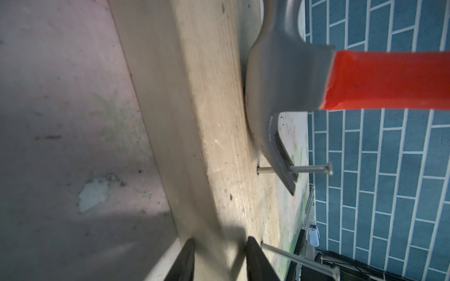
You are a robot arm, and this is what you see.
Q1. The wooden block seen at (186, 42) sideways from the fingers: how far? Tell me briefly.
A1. Should be 1.2 centimetres left.

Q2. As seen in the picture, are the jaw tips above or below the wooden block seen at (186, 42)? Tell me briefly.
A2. In the picture, the jaw tips are below the wooden block seen at (186, 42).

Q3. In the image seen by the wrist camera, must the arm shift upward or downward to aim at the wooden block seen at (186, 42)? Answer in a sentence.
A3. The answer is up.

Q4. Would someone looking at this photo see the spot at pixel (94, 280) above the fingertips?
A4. No.

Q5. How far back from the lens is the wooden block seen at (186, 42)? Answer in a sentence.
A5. The depth is 5.5 centimetres.

